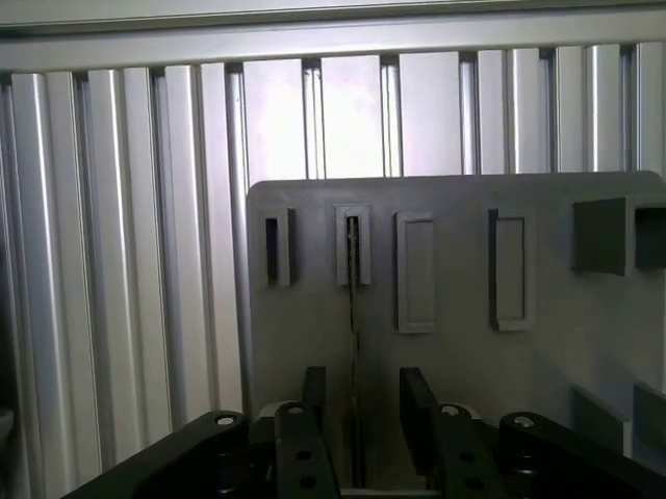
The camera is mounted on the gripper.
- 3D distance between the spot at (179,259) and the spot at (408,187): 4.8 inches
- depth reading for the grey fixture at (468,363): 8.0 inches
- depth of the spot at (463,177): 7.9 inches
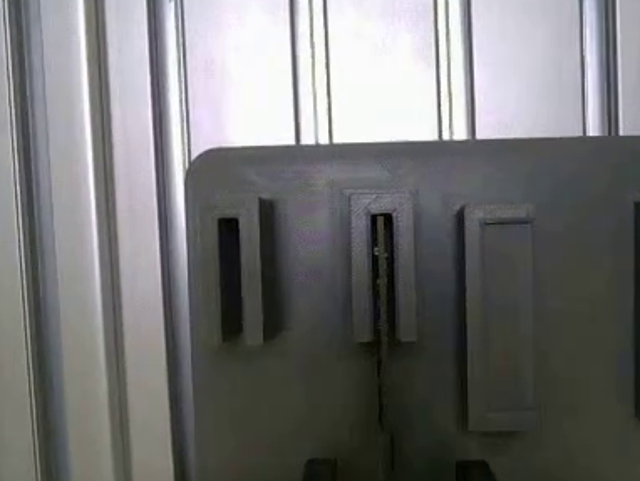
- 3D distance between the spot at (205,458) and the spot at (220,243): 2.5 inches
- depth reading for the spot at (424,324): 6.9 inches
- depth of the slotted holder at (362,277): 6.2 inches
